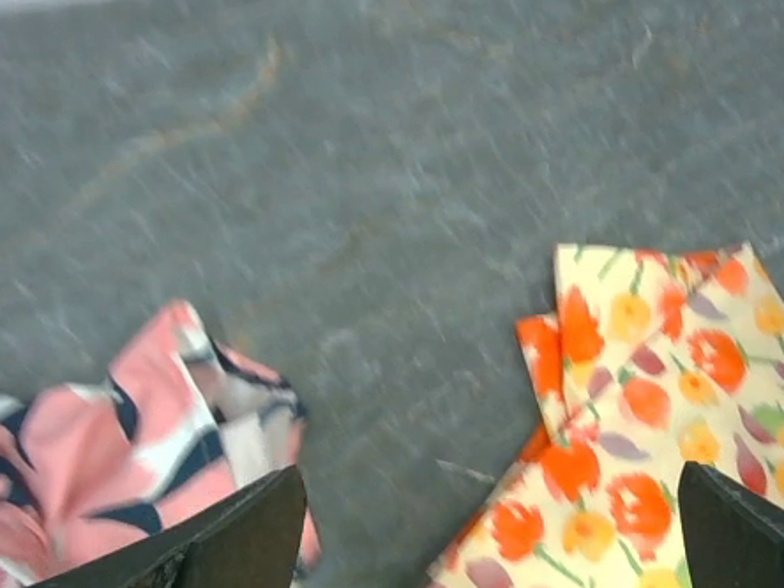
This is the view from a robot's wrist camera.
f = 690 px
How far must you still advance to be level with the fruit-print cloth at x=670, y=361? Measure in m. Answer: 0.204 m
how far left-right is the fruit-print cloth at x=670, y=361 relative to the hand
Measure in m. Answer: 0.107 m to the right
